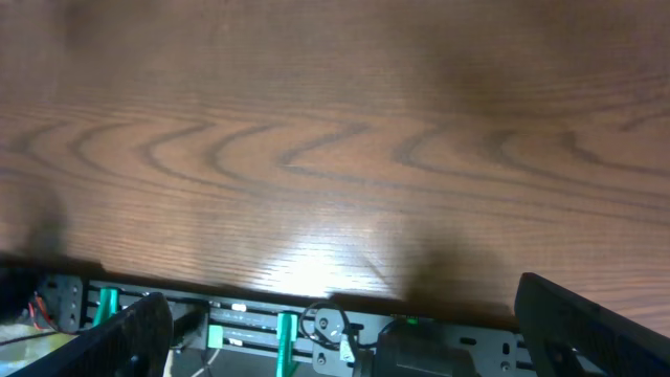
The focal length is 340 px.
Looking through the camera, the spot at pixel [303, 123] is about 403 millimeters away.
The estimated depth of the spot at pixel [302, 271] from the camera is 393 millimeters.
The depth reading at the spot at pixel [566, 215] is 344 millimeters.
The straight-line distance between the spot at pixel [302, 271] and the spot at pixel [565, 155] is 309 millimeters.
